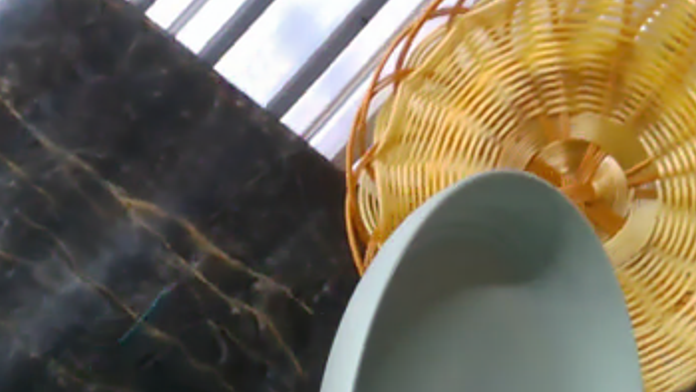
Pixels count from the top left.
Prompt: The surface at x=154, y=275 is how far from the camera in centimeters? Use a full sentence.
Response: The camera sees the surface at x=154, y=275 at a depth of 40.7 cm.

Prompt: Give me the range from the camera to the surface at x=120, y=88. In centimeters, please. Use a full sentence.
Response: Relative to the camera, the surface at x=120, y=88 sits at a depth of 40.9 cm.

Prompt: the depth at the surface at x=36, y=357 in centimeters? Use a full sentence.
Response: The distance between the lens and the surface at x=36, y=357 is 40.3 cm.

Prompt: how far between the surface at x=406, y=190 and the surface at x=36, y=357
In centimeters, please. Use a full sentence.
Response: The surface at x=406, y=190 and the surface at x=36, y=357 are 18.3 cm apart.

